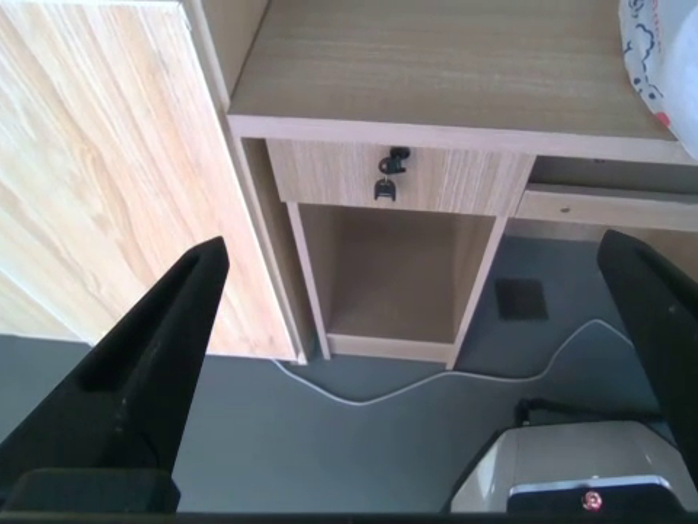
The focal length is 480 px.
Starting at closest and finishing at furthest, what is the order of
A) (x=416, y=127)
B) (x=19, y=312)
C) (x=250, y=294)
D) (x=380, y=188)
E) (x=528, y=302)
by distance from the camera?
(x=416, y=127), (x=380, y=188), (x=250, y=294), (x=19, y=312), (x=528, y=302)

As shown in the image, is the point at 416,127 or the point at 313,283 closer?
the point at 416,127

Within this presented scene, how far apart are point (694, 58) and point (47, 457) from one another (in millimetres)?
499

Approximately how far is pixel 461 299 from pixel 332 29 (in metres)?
0.522

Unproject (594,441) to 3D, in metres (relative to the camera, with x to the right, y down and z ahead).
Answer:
(0.443, 0.325, 0.849)

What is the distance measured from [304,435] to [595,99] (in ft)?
2.674

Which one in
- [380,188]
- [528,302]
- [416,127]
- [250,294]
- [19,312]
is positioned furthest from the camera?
[528,302]

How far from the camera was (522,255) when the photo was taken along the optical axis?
4.011 ft

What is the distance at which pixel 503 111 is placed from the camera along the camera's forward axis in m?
0.480

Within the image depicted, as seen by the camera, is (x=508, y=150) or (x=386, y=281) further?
(x=386, y=281)

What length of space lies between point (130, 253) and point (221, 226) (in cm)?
17.6

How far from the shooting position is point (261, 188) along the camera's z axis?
60.2cm

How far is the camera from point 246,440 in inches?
39.47

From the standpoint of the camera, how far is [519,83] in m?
0.505

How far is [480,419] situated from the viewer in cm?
100.3

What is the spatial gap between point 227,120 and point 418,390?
744 millimetres

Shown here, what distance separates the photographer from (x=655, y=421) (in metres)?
0.989

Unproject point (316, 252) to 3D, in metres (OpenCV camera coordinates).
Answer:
(-0.055, -0.015, 0.802)

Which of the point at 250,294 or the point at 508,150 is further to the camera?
the point at 250,294

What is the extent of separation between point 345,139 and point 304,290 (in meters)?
0.435

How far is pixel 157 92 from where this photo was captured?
474 mm

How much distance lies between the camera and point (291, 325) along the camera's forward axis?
891mm

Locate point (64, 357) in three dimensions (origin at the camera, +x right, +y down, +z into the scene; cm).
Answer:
(-66.6, 22.4, 113.9)
